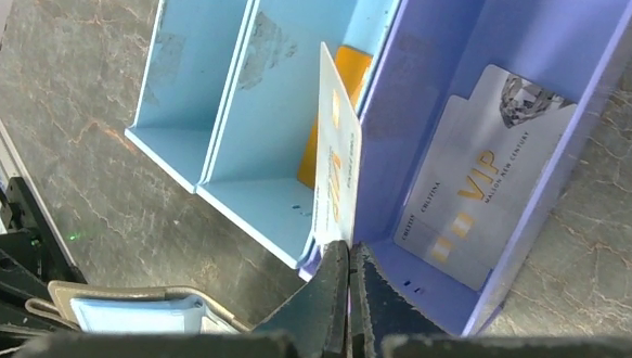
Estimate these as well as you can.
The z-distance from the camera to the spot at <550, 190> is 16.5 cm.
In this image, the depth of the spot at <339, 63> is roughly 27.0 cm.
In this photo, of the spot at <270, 18> and the spot at <12, 47>, the more distant one is the spot at <12, 47>.
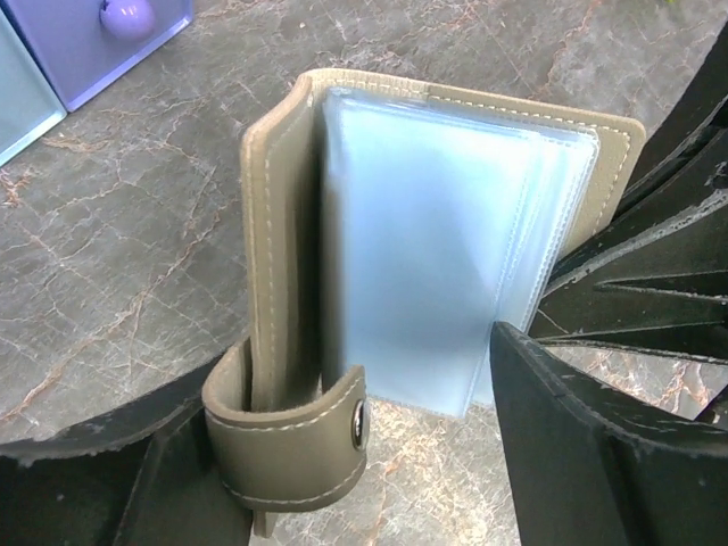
The z-distance from the camera to the spot at <2, 405> is 19.2 cm.
In this image, the depth of the spot at <498, 156> is roughly 12.1 cm.
In this photo, of the spot at <229, 356> and the spot at <7, 287>, the more distant one is the spot at <7, 287>.
